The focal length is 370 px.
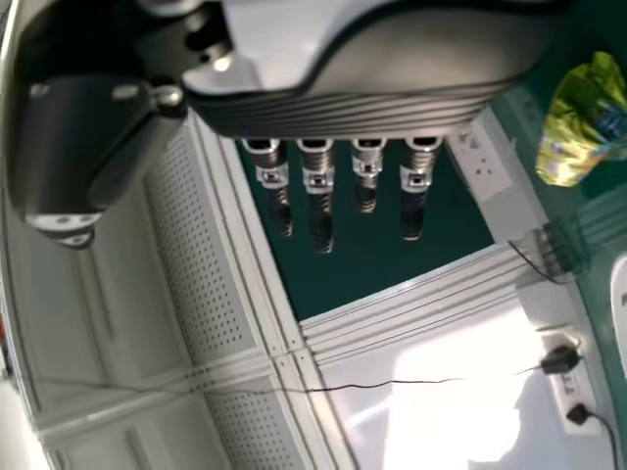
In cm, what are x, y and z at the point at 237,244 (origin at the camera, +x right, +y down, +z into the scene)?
(-24.2, 2.3, 89.7)

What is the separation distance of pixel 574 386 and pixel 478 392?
19.8cm

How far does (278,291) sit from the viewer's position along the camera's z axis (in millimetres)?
861

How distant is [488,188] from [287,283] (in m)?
0.496

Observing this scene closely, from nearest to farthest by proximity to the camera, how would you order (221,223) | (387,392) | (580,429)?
1. (580,429)
2. (387,392)
3. (221,223)

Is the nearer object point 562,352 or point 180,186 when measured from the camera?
point 562,352

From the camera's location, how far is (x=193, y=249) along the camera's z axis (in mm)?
965

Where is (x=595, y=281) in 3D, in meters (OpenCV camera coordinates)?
(0.376, 0.067, 0.454)

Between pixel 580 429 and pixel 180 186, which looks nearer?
pixel 580 429

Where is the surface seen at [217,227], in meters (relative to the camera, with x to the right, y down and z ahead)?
(-0.303, -0.020, 0.928)

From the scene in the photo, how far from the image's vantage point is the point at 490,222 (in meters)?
0.670

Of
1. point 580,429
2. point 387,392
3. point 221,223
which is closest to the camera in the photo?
point 580,429

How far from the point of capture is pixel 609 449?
18.83 inches

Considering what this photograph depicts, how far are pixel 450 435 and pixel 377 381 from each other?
0.197 m

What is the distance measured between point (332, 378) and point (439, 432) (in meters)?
0.267

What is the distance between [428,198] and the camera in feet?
2.408

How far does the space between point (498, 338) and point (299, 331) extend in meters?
0.442

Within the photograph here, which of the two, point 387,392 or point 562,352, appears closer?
point 562,352

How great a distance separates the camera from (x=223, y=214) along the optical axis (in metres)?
0.912

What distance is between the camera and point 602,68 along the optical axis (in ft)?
0.543

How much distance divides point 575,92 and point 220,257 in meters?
0.877

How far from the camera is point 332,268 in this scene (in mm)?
820

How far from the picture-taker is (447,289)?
0.722 m
